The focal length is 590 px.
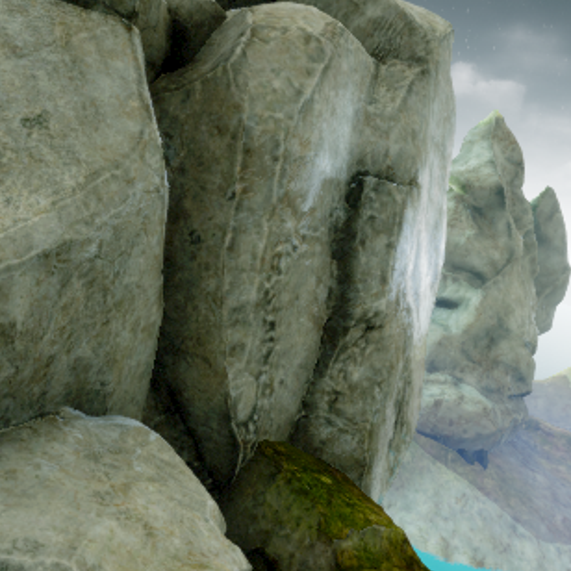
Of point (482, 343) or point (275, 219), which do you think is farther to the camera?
point (482, 343)

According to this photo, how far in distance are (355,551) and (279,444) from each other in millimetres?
2119

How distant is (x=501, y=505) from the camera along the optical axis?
45.2m

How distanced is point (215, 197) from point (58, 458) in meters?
4.16

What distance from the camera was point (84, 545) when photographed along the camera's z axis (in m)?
4.18

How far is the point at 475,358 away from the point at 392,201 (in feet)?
149

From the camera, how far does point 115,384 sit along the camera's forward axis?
266 inches

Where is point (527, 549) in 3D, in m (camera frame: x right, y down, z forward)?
(16.85, 18.63, 43.05)

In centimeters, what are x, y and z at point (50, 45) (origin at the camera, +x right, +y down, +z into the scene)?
(-244, -249, 600)

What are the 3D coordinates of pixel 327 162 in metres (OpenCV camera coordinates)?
(0.60, -1.87, 9.11)

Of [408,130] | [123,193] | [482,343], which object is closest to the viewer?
[123,193]

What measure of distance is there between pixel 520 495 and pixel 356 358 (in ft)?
139

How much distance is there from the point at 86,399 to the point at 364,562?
4324 mm

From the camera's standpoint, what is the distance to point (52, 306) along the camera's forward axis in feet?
18.0

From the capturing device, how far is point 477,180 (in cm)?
5729

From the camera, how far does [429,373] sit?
5107cm

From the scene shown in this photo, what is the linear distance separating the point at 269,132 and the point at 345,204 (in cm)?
278

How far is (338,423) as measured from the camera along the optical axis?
10239 millimetres

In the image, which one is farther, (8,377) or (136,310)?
(136,310)

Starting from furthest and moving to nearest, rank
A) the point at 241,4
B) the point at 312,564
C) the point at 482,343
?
1. the point at 482,343
2. the point at 241,4
3. the point at 312,564

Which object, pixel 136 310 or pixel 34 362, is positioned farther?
pixel 136 310

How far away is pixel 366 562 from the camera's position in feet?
26.0

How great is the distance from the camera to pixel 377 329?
10.5m
